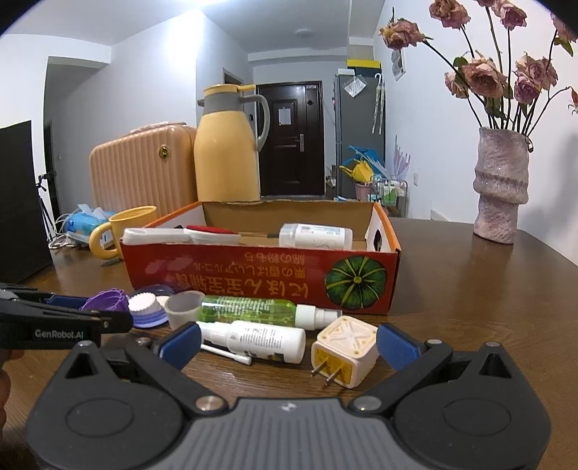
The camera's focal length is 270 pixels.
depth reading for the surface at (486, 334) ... 0.21 m
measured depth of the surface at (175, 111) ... 2.39 m
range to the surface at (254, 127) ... 4.36 m
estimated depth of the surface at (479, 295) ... 0.28 m
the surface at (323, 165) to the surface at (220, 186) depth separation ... 3.89 m
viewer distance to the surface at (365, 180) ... 2.47 m
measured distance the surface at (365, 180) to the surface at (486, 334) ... 2.48 m
